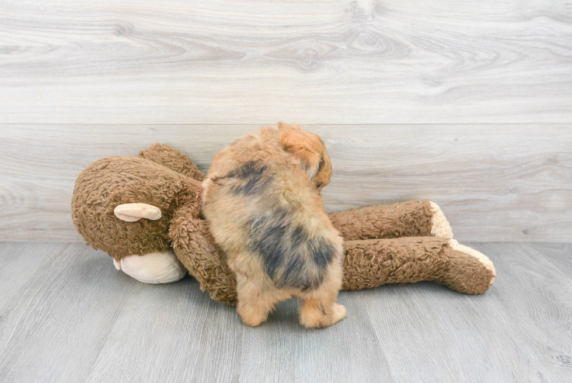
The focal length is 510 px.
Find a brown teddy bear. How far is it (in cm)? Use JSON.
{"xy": [182, 240], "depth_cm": 64.3}
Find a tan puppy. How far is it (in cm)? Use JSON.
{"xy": [276, 224], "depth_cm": 58.0}
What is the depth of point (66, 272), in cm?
73.6
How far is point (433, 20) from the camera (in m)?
0.734
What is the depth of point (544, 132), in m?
0.785
